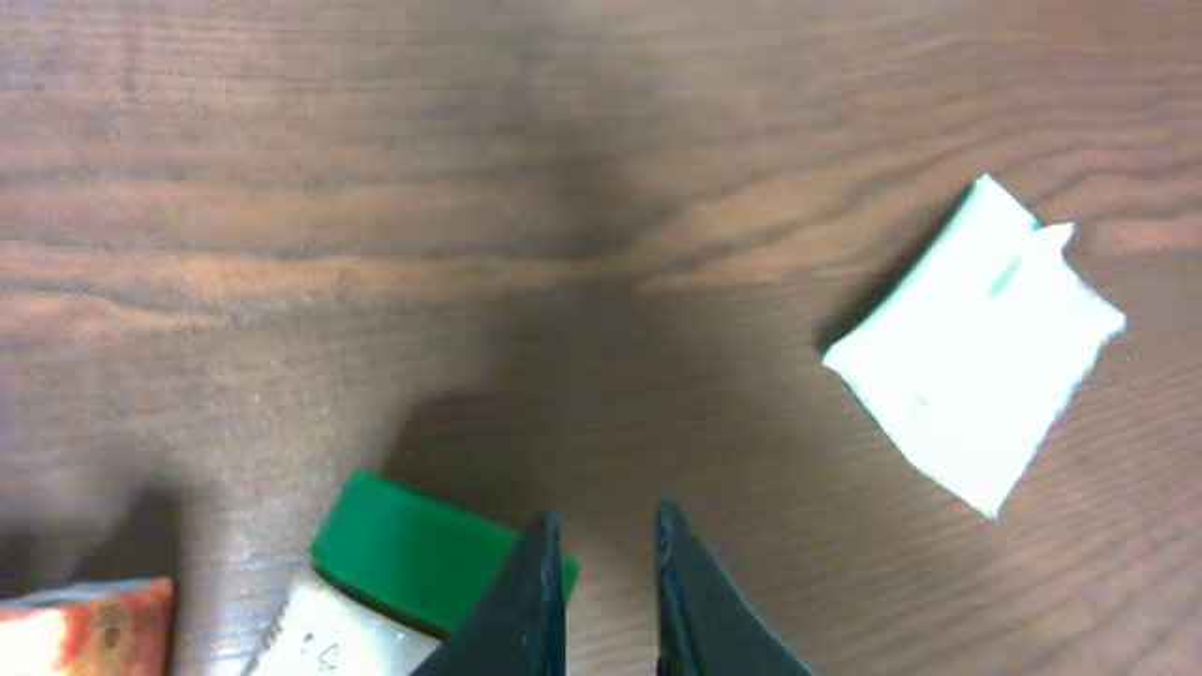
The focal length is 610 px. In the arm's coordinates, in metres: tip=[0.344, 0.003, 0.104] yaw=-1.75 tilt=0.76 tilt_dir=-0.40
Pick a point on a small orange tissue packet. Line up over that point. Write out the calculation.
Small orange tissue packet: pixel (85, 629)
Where the gripper would land: (528, 543)
Offset right in the picture ≈ -0.100 m
Offset up in the picture ≈ -0.017 m
Picture right, in the arm's axes = (cos(yaw), sin(yaw)) = (cos(-1.75), sin(-1.75)) = (-0.178, -0.984)
Picture up, in the arm's axes = (-sin(yaw), cos(yaw)) = (0.984, -0.178)
Move = offset right * picture right + offset up * picture up = -0.100 * (-0.178, -0.984) + (-0.017) * (0.984, -0.178) = (0.001, 0.101) m
New position = tip + move = (0.344, 0.003) + (0.001, 0.101) = (0.345, 0.104) m
Length of the move = sqrt(0.001^2 + 0.101^2) = 0.101 m
Lined up before the move (within 0.02 m)? 0.101 >= 0.02, so no
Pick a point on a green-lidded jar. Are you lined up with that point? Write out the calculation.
Green-lidded jar: pixel (406, 553)
Where the gripper would land: (528, 543)
Offset right in the picture ≈ -0.033 m
Offset up in the picture ≈ -0.001 m
Picture right, in the arm's axes = (cos(yaw), sin(yaw)) = (cos(-1.75), sin(-1.75)) = (-0.178, -0.984)
Picture up, in the arm's axes = (-sin(yaw), cos(yaw)) = (0.984, -0.178)
Move = offset right * picture right + offset up * picture up = -0.033 * (-0.178, -0.984) + (-0.001) * (0.984, -0.178) = (0.005, 0.033) m
New position = tip + move = (0.344, 0.003) + (0.005, 0.033) = (0.349, 0.036) m
Length of the move = sqrt(0.005^2 + 0.033^2) = 0.033 m
Lined up (within 0.02 m)? 0.033 >= 0.02, so no
